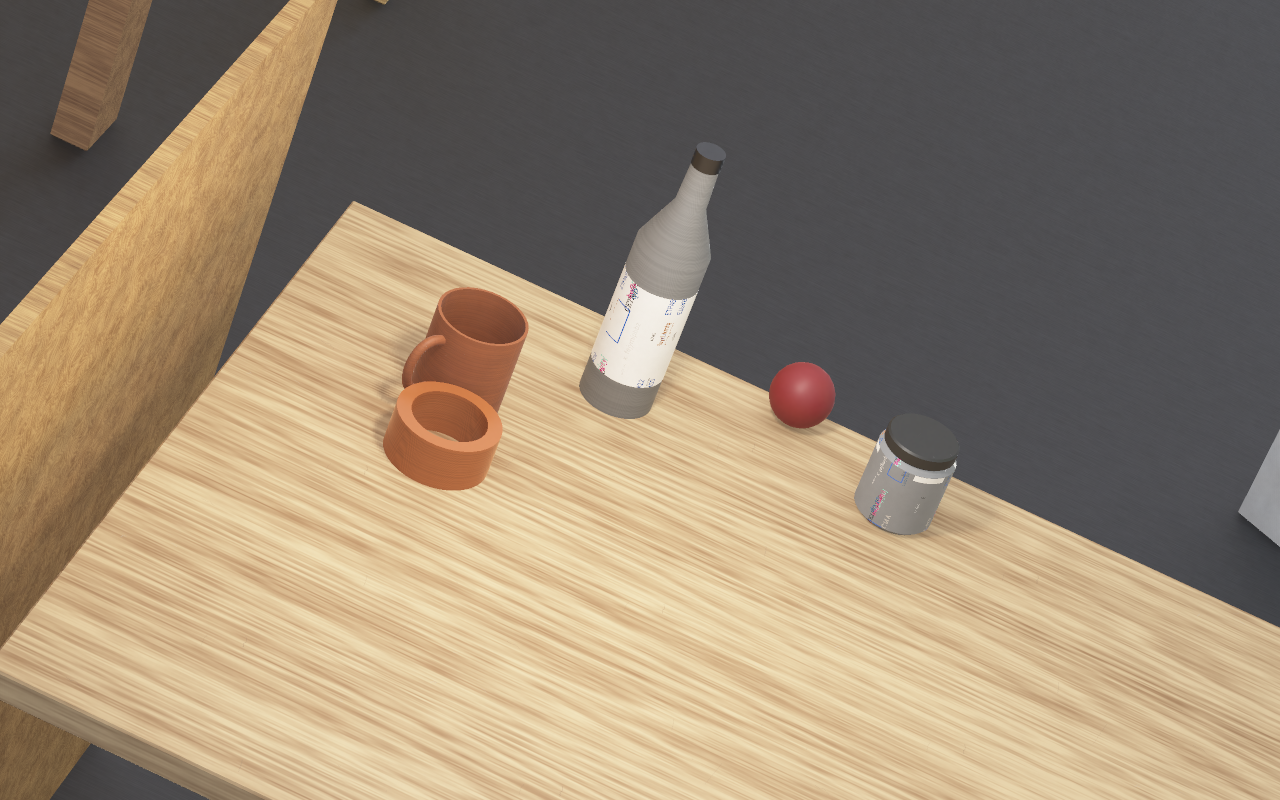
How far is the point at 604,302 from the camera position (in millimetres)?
6019

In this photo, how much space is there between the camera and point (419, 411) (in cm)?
423.2

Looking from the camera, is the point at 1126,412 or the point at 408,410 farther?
the point at 1126,412

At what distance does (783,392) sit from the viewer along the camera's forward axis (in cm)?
441.8

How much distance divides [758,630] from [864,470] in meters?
0.28

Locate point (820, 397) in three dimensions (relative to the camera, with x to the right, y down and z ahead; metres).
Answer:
(0.180, -0.002, 4.416)

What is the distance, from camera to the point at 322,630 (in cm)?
396.4

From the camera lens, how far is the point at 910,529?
435.5cm

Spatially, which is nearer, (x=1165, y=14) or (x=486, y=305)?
(x=486, y=305)

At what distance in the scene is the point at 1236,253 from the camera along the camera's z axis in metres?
6.67

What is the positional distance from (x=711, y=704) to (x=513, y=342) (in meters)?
0.42

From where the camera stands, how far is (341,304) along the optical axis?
172.28 inches

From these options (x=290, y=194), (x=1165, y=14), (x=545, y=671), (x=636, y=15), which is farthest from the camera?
(x=1165, y=14)

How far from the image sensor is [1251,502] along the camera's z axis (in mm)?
6078

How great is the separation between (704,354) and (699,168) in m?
1.77

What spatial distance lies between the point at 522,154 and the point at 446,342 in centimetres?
203.9

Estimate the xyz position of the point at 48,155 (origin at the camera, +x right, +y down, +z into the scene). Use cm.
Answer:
(-78.5, -32.5, 587.8)
